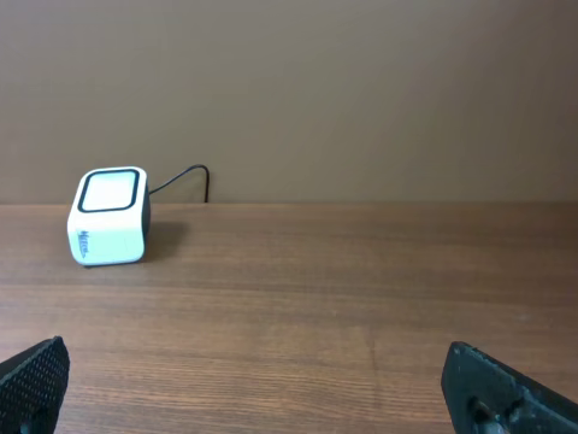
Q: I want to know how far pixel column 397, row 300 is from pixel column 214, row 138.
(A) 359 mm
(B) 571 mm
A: (A) 359 mm
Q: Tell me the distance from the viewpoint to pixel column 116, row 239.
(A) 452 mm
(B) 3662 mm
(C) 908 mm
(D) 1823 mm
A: (A) 452 mm
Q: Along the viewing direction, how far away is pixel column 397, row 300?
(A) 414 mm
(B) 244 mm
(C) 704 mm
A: (A) 414 mm
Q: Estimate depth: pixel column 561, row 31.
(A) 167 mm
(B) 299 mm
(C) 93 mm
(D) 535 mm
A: (D) 535 mm
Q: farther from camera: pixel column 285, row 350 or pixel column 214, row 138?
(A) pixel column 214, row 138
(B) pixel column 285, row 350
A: (A) pixel column 214, row 138
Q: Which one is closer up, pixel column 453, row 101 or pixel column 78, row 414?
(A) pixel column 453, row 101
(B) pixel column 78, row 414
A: (B) pixel column 78, row 414
